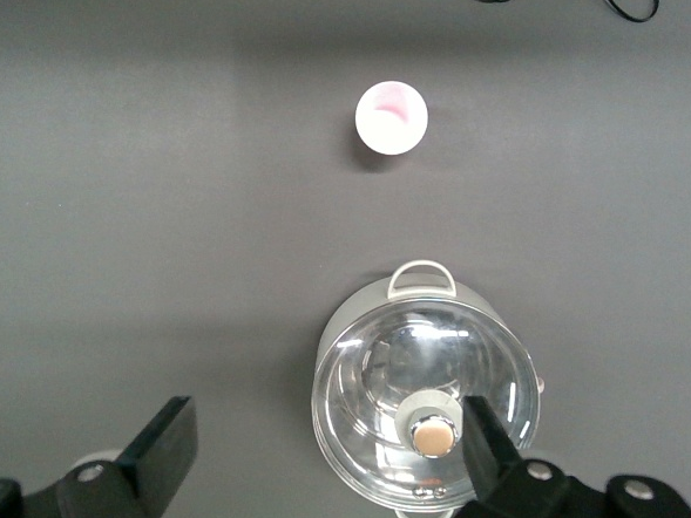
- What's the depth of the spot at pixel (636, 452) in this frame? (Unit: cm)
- Estimated at 62.7 cm.
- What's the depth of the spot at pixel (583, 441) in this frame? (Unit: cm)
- Estimated at 62.5 cm.
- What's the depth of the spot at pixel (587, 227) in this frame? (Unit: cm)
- Estimated at 58.0 cm.
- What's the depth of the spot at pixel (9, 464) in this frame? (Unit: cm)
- Estimated at 63.7 cm.
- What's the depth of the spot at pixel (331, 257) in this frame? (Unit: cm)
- Estimated at 59.0 cm.
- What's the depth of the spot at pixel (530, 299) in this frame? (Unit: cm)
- Estimated at 59.6 cm.
